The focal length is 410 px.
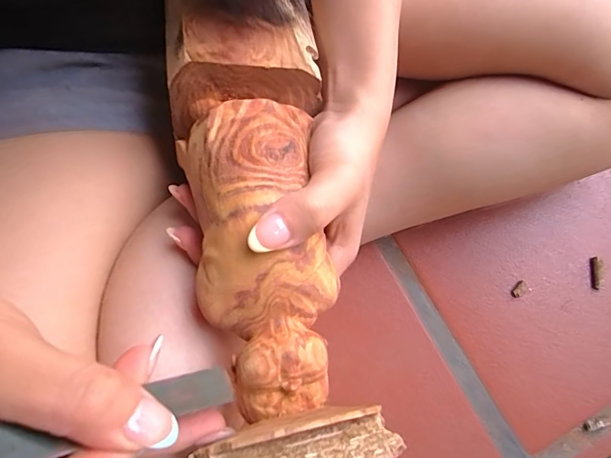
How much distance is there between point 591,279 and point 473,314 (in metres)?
0.12

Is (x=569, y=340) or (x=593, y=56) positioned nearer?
(x=593, y=56)

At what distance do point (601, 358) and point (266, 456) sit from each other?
346mm

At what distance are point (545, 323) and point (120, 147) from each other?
374mm

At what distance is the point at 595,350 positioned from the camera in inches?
13.91

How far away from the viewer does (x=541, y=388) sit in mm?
354

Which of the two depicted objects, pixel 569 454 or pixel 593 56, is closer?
pixel 593 56

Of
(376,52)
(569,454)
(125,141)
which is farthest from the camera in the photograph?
(569,454)

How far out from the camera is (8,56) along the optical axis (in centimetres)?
27.3

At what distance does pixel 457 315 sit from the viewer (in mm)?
370

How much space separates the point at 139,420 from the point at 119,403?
0.01 m

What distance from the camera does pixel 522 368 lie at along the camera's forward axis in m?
0.36

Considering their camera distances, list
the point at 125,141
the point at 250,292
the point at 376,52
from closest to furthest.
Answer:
the point at 250,292
the point at 376,52
the point at 125,141

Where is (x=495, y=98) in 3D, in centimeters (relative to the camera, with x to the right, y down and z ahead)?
(13.6, -9.3, 27.6)

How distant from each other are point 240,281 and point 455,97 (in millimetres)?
212

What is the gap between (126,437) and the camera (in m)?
0.14

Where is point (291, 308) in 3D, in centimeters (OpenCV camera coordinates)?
(-0.5, 3.5, 18.6)

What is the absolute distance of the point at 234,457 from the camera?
16.0cm

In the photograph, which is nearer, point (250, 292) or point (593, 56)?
point (250, 292)

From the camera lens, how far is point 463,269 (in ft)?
1.24

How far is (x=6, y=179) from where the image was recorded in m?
0.24

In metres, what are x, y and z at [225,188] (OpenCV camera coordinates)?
(-0.034, -0.019, 0.190)

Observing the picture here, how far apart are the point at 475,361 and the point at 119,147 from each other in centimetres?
33.4
